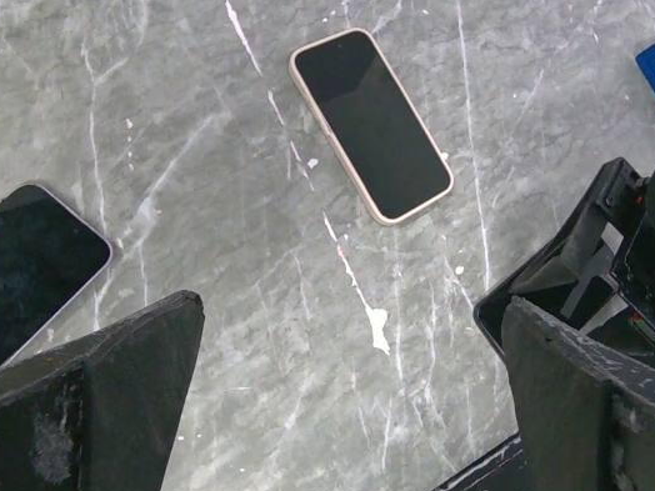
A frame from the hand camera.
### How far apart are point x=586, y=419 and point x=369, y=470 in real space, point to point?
Approx. 0.317 m

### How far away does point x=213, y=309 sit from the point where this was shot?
Approx. 0.369 m

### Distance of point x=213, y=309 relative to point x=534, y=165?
Approx. 0.297 m

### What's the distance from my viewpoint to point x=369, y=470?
Approx. 0.376 m

